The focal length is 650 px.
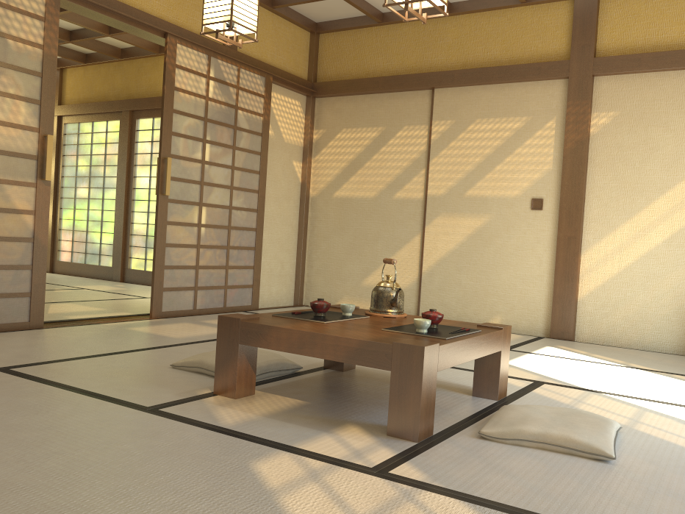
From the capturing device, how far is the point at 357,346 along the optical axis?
8.16 ft

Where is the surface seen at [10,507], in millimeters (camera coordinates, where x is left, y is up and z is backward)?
(819, -619, -1616)

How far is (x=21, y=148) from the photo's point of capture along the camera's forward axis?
422cm

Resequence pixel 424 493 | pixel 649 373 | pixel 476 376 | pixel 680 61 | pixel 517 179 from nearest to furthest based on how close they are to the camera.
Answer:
pixel 424 493 < pixel 476 376 < pixel 649 373 < pixel 680 61 < pixel 517 179

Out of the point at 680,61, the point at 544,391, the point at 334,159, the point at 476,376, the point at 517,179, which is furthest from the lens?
the point at 334,159

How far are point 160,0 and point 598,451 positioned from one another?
465cm

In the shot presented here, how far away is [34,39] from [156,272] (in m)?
1.89

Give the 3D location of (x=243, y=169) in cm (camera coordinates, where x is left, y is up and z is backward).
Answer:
(91, 81, -602)

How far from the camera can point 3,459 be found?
6.37ft

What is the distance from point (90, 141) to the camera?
8.98 metres

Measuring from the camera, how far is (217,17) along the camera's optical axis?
359 centimetres

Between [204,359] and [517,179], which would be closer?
[204,359]

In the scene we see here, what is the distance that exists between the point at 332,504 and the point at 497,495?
498mm

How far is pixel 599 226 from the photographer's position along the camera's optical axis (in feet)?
17.7

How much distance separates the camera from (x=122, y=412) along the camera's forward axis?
8.24 ft

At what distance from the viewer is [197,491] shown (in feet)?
5.86

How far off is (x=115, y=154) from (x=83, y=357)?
5755 mm

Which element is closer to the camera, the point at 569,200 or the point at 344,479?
the point at 344,479

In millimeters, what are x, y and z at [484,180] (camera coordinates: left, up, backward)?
(-1301, 699, -5948)

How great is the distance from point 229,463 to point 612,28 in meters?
4.93

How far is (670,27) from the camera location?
202 inches

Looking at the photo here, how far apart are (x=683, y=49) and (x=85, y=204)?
7.42 m

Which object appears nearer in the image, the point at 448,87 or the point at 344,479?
the point at 344,479
